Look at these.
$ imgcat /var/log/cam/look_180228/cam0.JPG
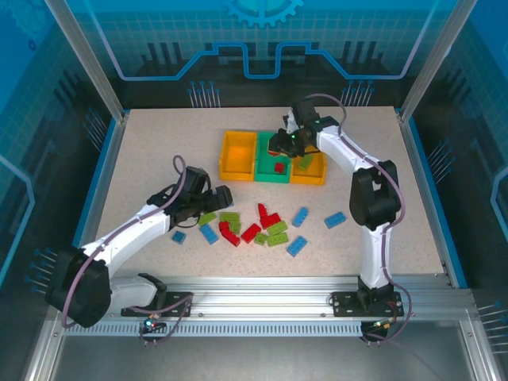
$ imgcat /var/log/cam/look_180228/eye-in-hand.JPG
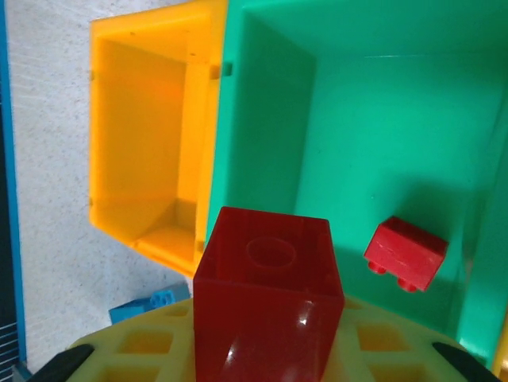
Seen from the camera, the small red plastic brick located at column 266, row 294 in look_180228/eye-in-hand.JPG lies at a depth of 6.2 cm.
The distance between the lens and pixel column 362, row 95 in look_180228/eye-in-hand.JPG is 18.2 cm.
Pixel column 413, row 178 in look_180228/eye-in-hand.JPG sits 17.0 cm from the camera.
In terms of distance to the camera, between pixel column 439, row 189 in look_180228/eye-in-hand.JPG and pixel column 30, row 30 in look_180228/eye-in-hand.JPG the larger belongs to pixel column 30, row 30 in look_180228/eye-in-hand.JPG.
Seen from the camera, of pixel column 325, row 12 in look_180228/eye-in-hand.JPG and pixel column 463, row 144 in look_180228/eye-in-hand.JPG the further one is pixel column 463, row 144 in look_180228/eye-in-hand.JPG.
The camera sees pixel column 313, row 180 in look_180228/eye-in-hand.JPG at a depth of 20.5 cm.
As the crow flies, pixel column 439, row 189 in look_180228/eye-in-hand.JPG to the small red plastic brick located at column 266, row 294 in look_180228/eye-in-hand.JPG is 14.0 cm.
